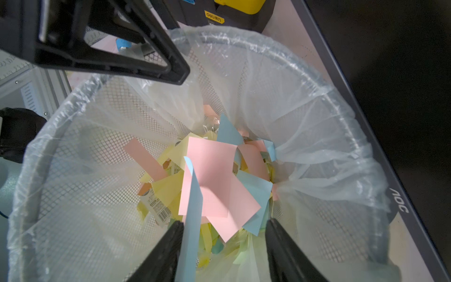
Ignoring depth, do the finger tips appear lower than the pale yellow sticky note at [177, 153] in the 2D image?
yes
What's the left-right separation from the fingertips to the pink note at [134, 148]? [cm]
11 cm to the left
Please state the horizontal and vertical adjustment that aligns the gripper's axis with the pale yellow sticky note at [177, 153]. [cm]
7 cm to the left and 4 cm down
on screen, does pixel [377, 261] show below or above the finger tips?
below
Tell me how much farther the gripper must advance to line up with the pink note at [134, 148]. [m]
0.10 m
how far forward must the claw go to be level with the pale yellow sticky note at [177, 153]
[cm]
14 cm
